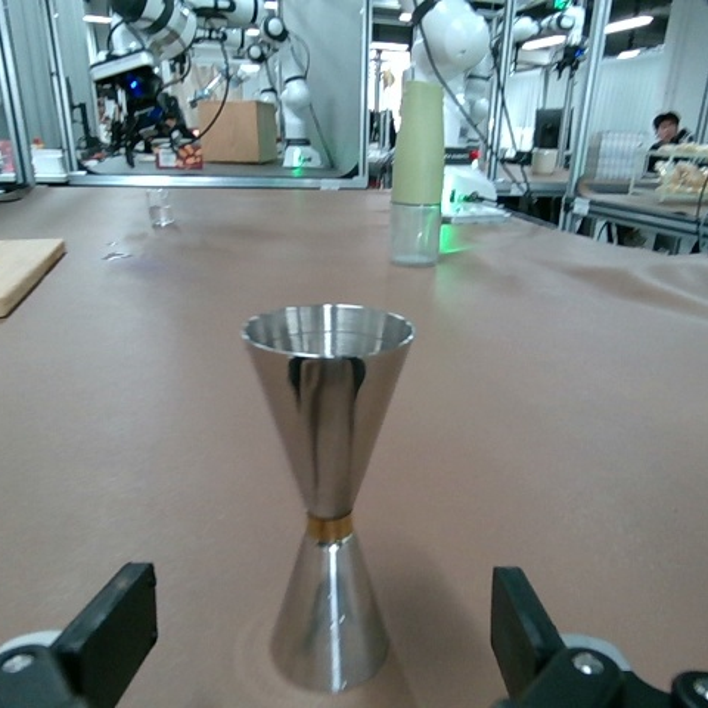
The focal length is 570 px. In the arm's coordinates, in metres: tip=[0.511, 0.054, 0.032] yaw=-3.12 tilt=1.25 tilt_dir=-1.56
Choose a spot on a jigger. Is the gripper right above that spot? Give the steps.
Jigger: pixel (328, 487)
Spot straight below the gripper: (326, 576)
Error right in the picture ≈ 0.000 m
Error up in the picture ≈ 0.015 m
Picture right, in the arm's axes = (cos(yaw), sin(yaw)) = (cos(-3.12), sin(-3.12)) = (-1.000, -0.022)
Picture up, in the arm's axes = (-sin(yaw), cos(yaw)) = (0.022, -1.000)
Move = error right · picture right + error up · picture up = 0.000 · (-1.000, -0.022) + 0.015 · (0.022, -1.000) = (0.000, -0.015) m
Goal = tip + move = (0.511, 0.054) + (0.000, -0.015) = (0.511, 0.039) m
Length of the move = √(0.000² + (-0.015)²) = 0.015 m
Lined up (within 0.02 m)? 0.015 < 0.02, so yes
